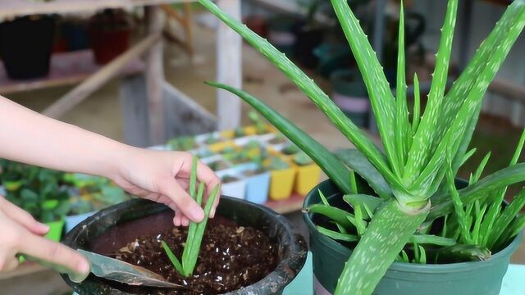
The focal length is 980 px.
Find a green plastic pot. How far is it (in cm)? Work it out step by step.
Location: (351, 95)
Opposite edges: (340, 70), (365, 126)
Span in the image = √((365 − 340)² + (126 − 70)²) = 61 px
True span ≈ 21.0 cm
Depth = focal length × true span ÷ span in the image = 980 × 21.0 ÷ 61 = 337.4 cm
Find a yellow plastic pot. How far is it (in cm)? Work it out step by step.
Location: (282, 183)
Opposite edges: (274, 200), (290, 166)
Span in the image = √((290 − 274)² + (200 − 166)²) = 38 px
True span ≈ 9.0 cm
Depth = focal length × true span ÷ span in the image = 980 × 9.0 ÷ 38 = 232.1 cm
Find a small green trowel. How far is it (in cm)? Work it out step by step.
Location: (114, 272)
Opposite edges: (25, 257), (186, 287)
Span in the image = √((186 − 25)² + (287 − 257)²) = 164 px
True span ≈ 22.4 cm
Depth = focal length × true span ÷ span in the image = 980 × 22.4 ÷ 164 = 133.9 cm
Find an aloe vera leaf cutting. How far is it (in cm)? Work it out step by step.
Location: (193, 228)
Opposite edges: (182, 274), (196, 157)
Span in the image = √((196 − 182)² + (274 − 157)²) = 118 px
True span ≈ 16.6 cm
Depth = focal length × true span ÷ span in the image = 980 × 16.6 ÷ 118 = 137.9 cm
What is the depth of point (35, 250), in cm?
124.8
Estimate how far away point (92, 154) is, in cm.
140.2
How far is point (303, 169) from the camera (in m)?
2.363
